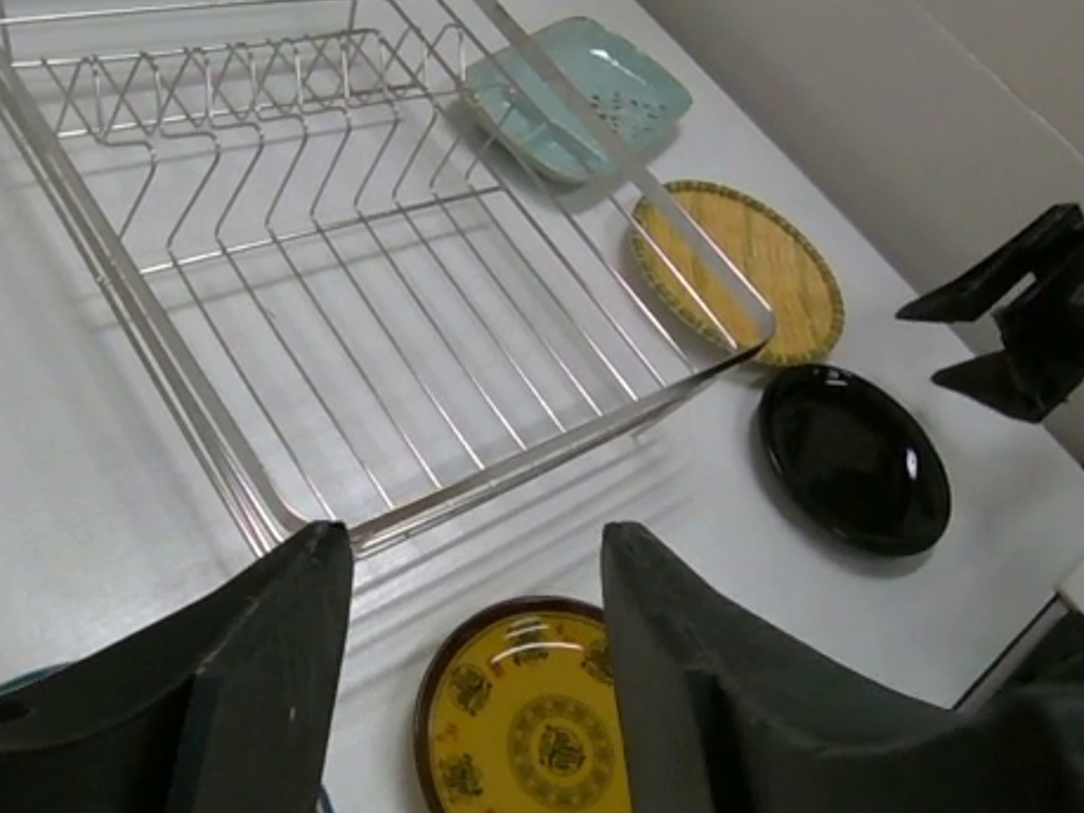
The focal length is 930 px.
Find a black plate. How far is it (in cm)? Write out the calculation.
Pixel: (844, 447)
Edges: (774, 380), (934, 540)
Apparent size = √((934 - 774)² + (540 - 380)²) = 226 px
Physical size ≈ 14.7 cm
Distance = focal length · physical size / apparent size = 930 · 14.7 / 226 = 60.5 cm
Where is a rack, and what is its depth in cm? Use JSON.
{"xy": [383, 324], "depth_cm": 55.6}
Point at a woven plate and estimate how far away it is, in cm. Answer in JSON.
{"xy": [766, 246], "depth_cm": 72.0}
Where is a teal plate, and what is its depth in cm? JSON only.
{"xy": [638, 100], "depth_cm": 77.4}
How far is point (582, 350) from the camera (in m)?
0.60
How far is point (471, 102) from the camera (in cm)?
68.7
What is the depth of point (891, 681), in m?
0.54
